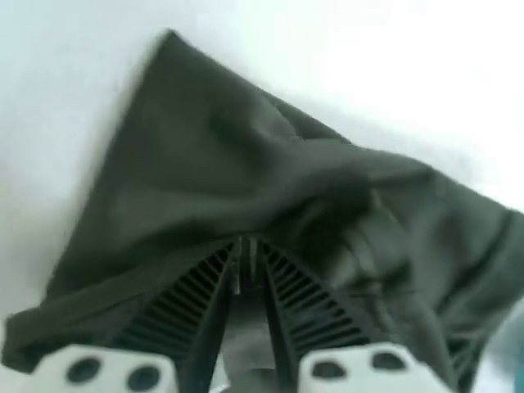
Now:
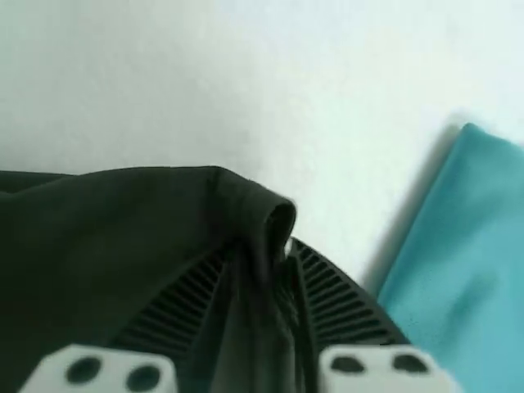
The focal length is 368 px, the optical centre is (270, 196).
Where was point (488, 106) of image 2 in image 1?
out of view
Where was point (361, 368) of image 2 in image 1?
on the gripper
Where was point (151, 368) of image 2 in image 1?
on the gripper
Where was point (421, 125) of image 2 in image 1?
out of view
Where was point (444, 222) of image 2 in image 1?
out of view
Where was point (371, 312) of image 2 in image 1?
on the gripper
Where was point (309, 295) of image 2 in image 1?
on the gripper
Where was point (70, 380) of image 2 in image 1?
on the gripper
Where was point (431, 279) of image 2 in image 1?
out of view
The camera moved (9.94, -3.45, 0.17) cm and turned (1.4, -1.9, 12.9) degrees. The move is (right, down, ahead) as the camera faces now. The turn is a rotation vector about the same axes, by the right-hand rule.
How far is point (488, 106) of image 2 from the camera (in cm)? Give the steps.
Match in image 1: out of view, so can't triangulate
Depth by eye ≈ 14.7 cm
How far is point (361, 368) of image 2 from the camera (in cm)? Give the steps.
Match in image 1: it moves with the camera, so can't triangulate
Depth by eye ≈ 7.4 cm
